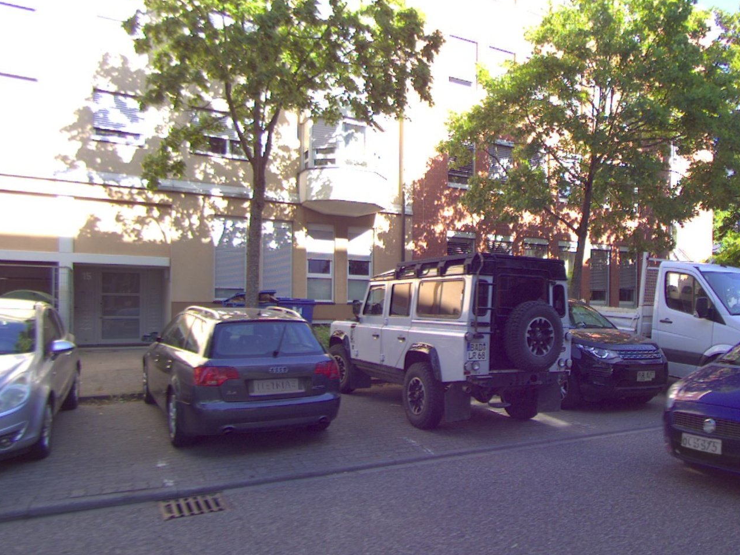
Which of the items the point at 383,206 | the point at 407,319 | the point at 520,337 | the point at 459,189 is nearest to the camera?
the point at 520,337

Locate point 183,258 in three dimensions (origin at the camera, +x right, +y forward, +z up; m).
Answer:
(-5.19, 16.97, 0.49)

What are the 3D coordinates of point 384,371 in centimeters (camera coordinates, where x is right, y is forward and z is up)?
(21, 815, -129)

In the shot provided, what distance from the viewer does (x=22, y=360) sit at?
5.86m

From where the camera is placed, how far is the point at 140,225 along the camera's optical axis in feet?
54.9

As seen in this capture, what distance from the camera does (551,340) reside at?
6.48 meters

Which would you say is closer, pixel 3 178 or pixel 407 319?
pixel 407 319

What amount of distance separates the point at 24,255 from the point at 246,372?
487 inches

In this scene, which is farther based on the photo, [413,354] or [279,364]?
[413,354]

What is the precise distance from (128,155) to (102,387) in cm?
912

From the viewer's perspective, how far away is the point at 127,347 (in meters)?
15.8

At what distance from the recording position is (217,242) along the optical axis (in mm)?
17479

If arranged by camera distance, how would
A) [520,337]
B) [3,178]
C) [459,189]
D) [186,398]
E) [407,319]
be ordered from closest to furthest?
[186,398] < [520,337] < [407,319] < [3,178] < [459,189]

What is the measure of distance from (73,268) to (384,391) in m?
12.3

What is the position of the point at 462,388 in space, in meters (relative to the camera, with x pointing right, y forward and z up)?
(1.06, 6.39, -1.21)

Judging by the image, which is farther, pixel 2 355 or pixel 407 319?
pixel 407 319

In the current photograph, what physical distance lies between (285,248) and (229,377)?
12.8 m

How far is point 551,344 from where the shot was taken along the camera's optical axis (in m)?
6.45

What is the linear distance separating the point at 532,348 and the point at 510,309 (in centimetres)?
50

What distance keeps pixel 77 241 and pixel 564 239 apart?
1704cm

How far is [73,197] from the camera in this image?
52.9 feet

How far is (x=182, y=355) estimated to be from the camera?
572 centimetres

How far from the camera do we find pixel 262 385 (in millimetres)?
5870
